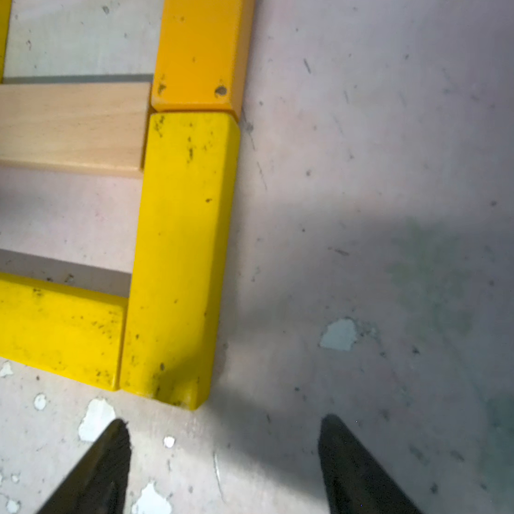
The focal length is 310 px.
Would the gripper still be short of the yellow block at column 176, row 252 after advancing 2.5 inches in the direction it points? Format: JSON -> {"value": false}
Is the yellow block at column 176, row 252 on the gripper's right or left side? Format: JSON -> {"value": "left"}
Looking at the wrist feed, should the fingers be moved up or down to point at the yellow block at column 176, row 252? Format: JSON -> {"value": "up"}
